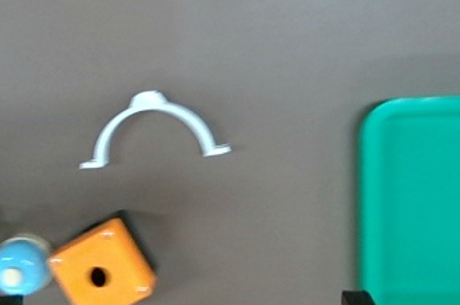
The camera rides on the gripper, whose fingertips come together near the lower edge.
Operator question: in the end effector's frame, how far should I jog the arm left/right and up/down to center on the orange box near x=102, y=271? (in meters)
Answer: 0.101 m left, 0.144 m down
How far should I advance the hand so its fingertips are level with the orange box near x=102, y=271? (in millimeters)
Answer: roughly 354 mm
